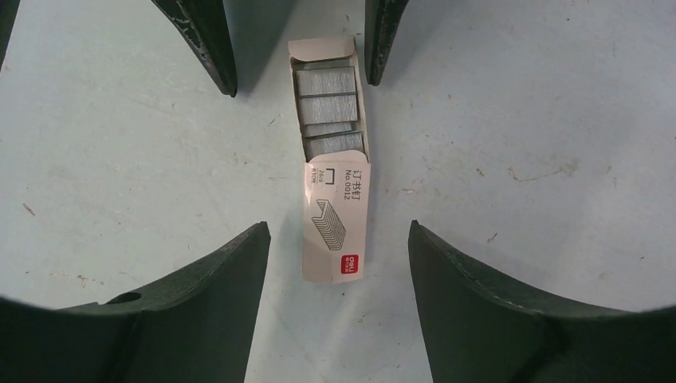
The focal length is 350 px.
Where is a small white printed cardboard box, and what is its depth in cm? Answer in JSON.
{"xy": [339, 169], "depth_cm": 15.0}
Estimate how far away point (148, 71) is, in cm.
15.1
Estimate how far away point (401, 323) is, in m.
0.189
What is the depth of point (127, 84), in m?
0.151
